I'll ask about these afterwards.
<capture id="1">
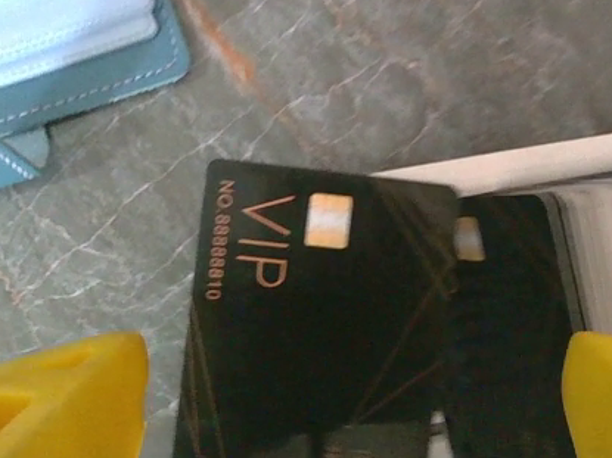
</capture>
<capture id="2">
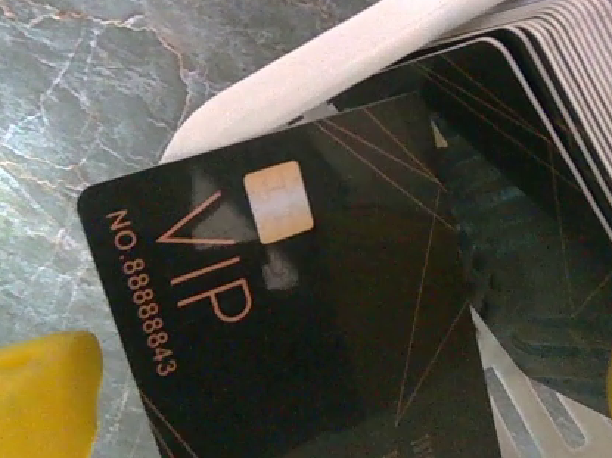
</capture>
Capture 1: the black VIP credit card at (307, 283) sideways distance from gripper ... 0.01 m to the left
